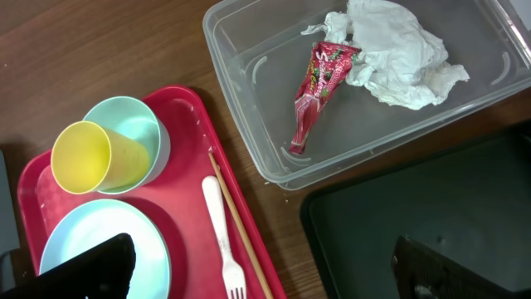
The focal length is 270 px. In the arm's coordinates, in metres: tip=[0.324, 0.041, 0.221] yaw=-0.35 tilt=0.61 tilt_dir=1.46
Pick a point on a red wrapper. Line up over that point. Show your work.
Red wrapper: at (333, 55)
Going straight down, the gripper lands at: (295, 209)
Error right in the image ≈ 0.045 m
Error up in the image ≈ 0.176 m
Image right, in the arm's axes = (cos(yaw), sin(yaw)) = (cos(-0.35), sin(-0.35)) = (0.939, -0.343)
Image up, in the arm's axes = (-sin(yaw), cos(yaw)) = (0.343, 0.939)
Move = error right · image right + error up · image up = 0.045 · (0.939, -0.343) + 0.176 · (0.343, 0.939) = (0.103, 0.150) m
Target = tip + move = (0.324, 0.041) + (0.103, 0.150) = (0.427, 0.191) m
Length of the move = √(0.103² + 0.150²) = 0.182 m
Already lined up (within 0.02 m)? 0.182 ≥ 0.02, so no
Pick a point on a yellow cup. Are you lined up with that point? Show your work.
Yellow cup: at (100, 160)
Going straight down, the gripper lands at: (295, 209)
Error right in the image ≈ -0.233 m
Error up in the image ≈ 0.055 m
Image right, in the arm's axes = (cos(yaw), sin(yaw)) = (cos(-0.35), sin(-0.35)) = (0.939, -0.343)
Image up, in the arm's axes = (-sin(yaw), cos(yaw)) = (0.343, 0.939)
Move = error right · image right + error up · image up = -0.233 · (0.939, -0.343) + 0.055 · (0.343, 0.939) = (-0.200, 0.132) m
Target = tip + move = (0.324, 0.041) + (-0.200, 0.132) = (0.124, 0.173) m
Length of the move = √((-0.200)² + 0.132²) = 0.240 m
Lined up (within 0.02 m)? 0.240 ≥ 0.02, so no
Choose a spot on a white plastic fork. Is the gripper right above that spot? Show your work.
White plastic fork: at (233, 271)
Going straight down, the gripper lands at: (295, 209)
Error right in the image ≈ -0.072 m
Error up in the image ≈ -0.071 m
Image right, in the arm's axes = (cos(yaw), sin(yaw)) = (cos(-0.35), sin(-0.35)) = (0.939, -0.343)
Image up, in the arm's axes = (-sin(yaw), cos(yaw)) = (0.343, 0.939)
Move = error right · image right + error up · image up = -0.072 · (0.939, -0.343) + (-0.071) · (0.343, 0.939) = (-0.092, -0.042) m
Target = tip + move = (0.324, 0.041) + (-0.092, -0.042) = (0.232, -0.001) m
Length of the move = √((-0.092)² + (-0.042)²) = 0.101 m
Lined up (within 0.02 m)? 0.101 ≥ 0.02, so no
